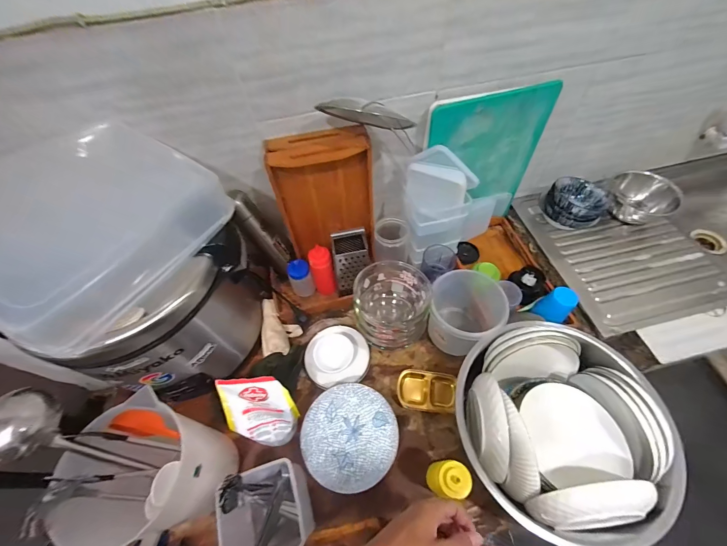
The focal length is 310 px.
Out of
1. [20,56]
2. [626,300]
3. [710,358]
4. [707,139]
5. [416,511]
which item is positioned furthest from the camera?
[710,358]

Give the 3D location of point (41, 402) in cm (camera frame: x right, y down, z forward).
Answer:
(-49.5, 19.9, 47.7)

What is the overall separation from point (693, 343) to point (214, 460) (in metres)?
1.077

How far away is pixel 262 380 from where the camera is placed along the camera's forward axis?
592 mm

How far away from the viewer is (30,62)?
0.521 metres

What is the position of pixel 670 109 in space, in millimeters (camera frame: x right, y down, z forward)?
(892, -476, 900)

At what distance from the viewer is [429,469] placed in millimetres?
664

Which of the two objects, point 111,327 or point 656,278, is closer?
point 111,327

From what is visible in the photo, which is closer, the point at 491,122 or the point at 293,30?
the point at 293,30

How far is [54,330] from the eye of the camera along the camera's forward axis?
426mm

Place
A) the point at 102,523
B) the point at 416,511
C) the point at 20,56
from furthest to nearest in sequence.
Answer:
the point at 20,56 > the point at 102,523 > the point at 416,511

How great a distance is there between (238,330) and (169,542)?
434 millimetres

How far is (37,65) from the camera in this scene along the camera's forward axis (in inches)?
20.72

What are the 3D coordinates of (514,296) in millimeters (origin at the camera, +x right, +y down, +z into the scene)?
(385, 61, 791)

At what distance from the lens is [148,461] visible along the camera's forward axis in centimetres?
56.7

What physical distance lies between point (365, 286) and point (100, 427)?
0.549 m

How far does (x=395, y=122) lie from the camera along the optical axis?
25.81 inches

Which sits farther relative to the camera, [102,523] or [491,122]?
[491,122]

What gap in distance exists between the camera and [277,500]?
0.582 metres

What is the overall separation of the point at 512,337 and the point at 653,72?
0.793 metres

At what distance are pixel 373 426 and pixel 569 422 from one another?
37.9 cm

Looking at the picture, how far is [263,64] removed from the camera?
0.574 metres

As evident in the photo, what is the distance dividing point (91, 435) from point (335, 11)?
81.5cm
